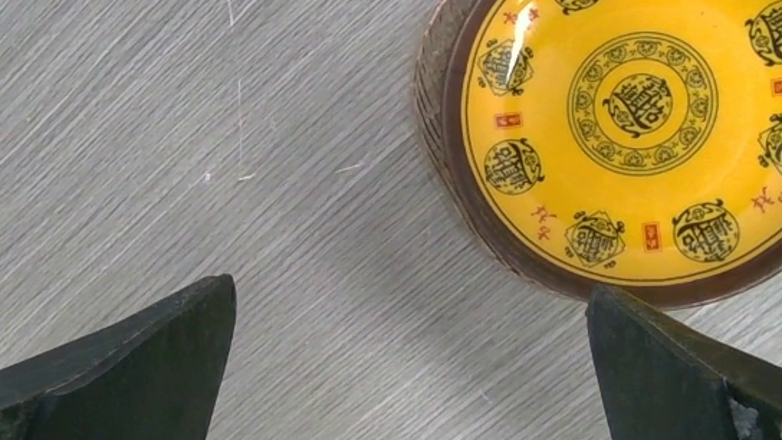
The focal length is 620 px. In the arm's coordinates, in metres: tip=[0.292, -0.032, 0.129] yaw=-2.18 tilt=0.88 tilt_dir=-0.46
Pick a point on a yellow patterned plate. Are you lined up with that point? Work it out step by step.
Yellow patterned plate: at (663, 99)
Where the gripper would land, going straight down: (463, 264)
Gap right in the picture ≈ 0.078 m
Gap up in the picture ≈ 0.064 m
Picture right, in the arm's axes = (cos(yaw), sin(yaw)) = (cos(-2.18), sin(-2.18)) = (-0.572, -0.820)
Picture up, in the arm's axes = (-sin(yaw), cos(yaw)) = (0.820, -0.572)
Move = gap right * picture right + gap up * picture up = 0.078 * (-0.572, -0.820) + 0.064 * (0.820, -0.572) = (0.008, -0.101) m
Target = tip + move = (0.292, -0.032) + (0.008, -0.101) = (0.300, -0.133) m
Length of the move = sqrt(0.008^2 + (-0.101)^2) = 0.101 m
Lined up (within 0.02 m)? 0.101 >= 0.02, so no
